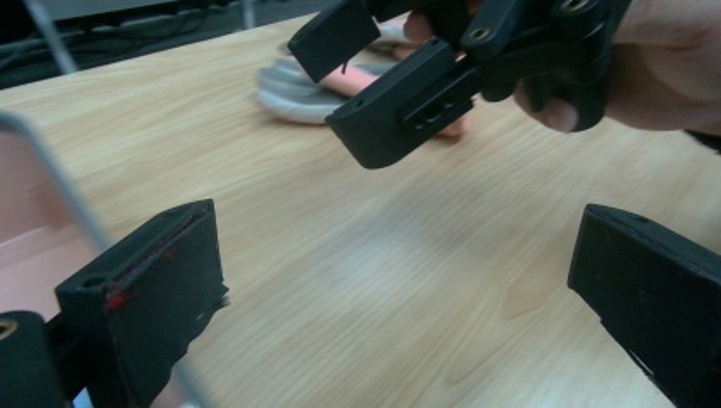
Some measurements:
Prompt: Which is farther away in this picture, the surface at (681,262) or the surface at (636,22)?
Response: the surface at (636,22)

Prompt: What depth would a depth sensor at the camera report for the surface at (242,313) (inches)?
Response: 9 inches

Prompt: Depth to the surface at (419,243), please. (in inches)
Response: 11 inches

Prompt: Is the surface at (150,186) at a shallower depth than the surface at (604,157)?
Response: yes

Prompt: What's the camera depth reading for the surface at (306,114) (inches)?
Response: 14 inches

Prompt: How far is the surface at (306,114) to the surface at (636,22) (inches)?
Response: 10 inches

